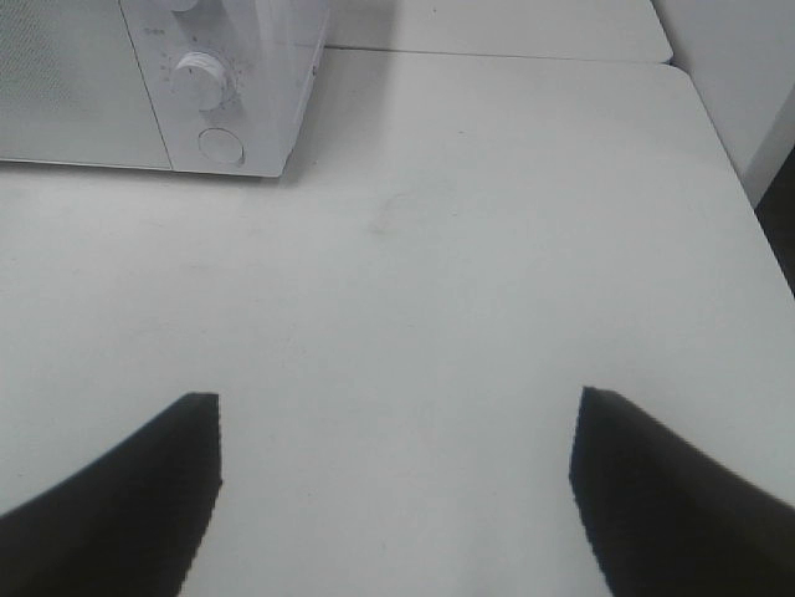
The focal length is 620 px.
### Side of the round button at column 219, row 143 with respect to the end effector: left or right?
Left.

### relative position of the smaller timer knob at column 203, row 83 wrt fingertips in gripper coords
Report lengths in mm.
Left by 130 millimetres, up by 41 millimetres, forward by 360 millimetres.

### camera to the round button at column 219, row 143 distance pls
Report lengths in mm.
498 millimetres.

